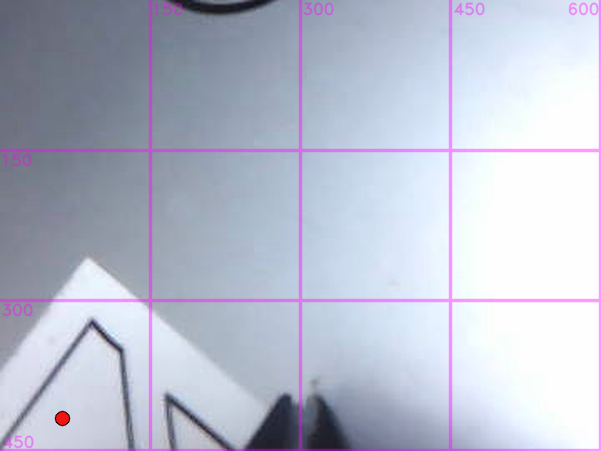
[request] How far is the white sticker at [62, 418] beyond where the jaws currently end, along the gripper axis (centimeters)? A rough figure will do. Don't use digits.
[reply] two centimetres
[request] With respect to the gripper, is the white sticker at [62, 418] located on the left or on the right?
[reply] left
